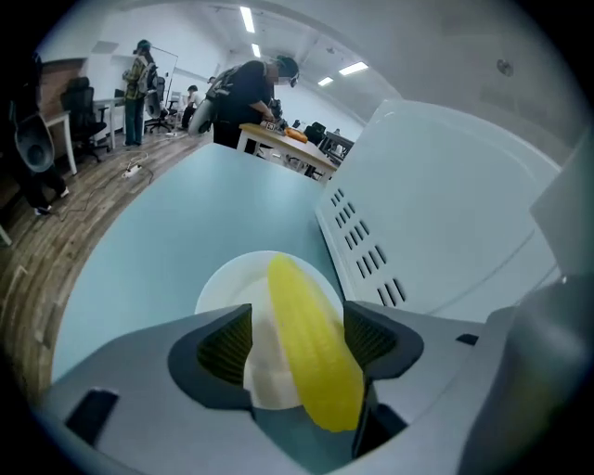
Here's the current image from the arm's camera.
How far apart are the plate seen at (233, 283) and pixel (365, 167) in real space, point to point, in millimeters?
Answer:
Roughly 211 millimeters
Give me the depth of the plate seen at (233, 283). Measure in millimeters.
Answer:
Roughly 120 millimeters
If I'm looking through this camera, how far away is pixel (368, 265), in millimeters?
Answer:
Roughly 142 millimeters
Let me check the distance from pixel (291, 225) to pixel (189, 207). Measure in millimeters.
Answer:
Roughly 159 millimeters
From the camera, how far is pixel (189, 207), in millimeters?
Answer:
Roughly 163 millimeters
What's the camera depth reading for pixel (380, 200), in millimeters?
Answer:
Roughly 141 millimeters
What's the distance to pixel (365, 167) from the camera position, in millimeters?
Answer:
Roughly 169 millimeters
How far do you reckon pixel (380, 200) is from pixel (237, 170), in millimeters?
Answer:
Roughly 295 millimeters
